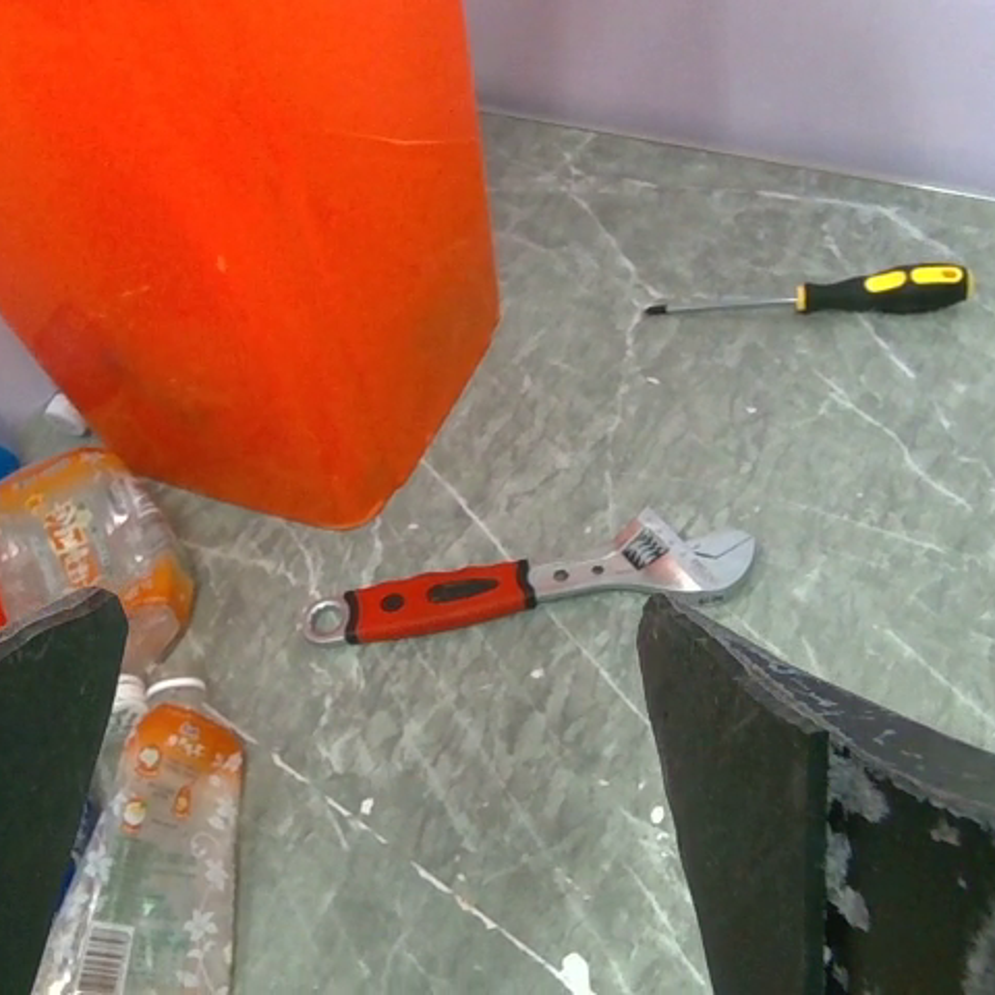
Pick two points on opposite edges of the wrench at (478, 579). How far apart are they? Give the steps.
Actual size ≈ 24.8 cm
Edges: (320, 599), (756, 545)
Size in pixels = sqrt((756 - 320)^2 + (599 - 545)^2) = 439 px
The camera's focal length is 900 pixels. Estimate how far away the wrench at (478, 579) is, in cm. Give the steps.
Distance from the camera = focal length * actual size / size in pixels = 900 * 24.8 / 439 = 50.8 cm
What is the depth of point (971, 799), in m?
0.07
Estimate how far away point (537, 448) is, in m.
0.58
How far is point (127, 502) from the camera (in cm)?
55.7
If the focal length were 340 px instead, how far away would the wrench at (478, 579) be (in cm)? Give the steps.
Distance from the camera = focal length * actual size / size in pixels = 340 * 24.8 / 439 = 19.2 cm
